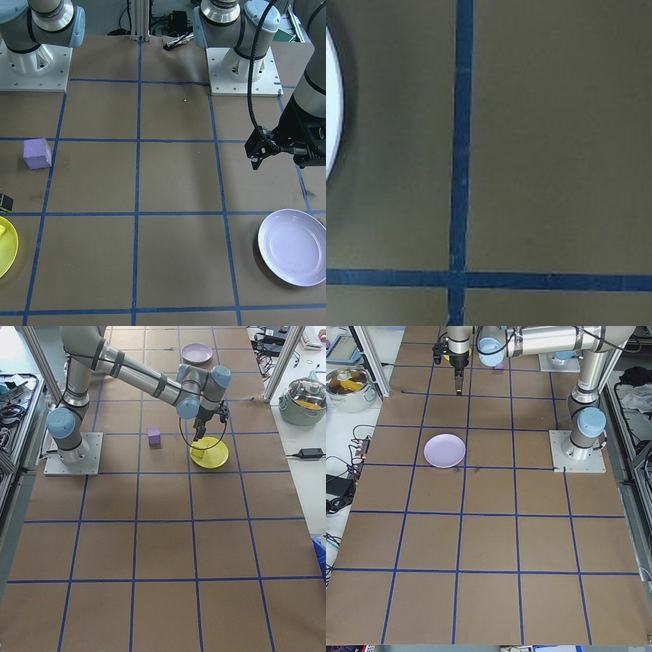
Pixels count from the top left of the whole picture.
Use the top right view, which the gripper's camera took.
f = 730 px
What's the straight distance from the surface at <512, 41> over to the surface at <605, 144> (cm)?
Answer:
My estimate is 8.1 cm.
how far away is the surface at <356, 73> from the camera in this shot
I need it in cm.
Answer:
Somewhere near 41.7 cm.
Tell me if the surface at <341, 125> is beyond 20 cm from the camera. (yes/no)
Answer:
yes
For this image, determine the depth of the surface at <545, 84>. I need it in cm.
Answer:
That's 43.3 cm.
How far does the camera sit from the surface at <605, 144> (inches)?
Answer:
I'd say 17.3 in.
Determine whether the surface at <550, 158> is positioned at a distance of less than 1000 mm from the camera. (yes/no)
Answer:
yes
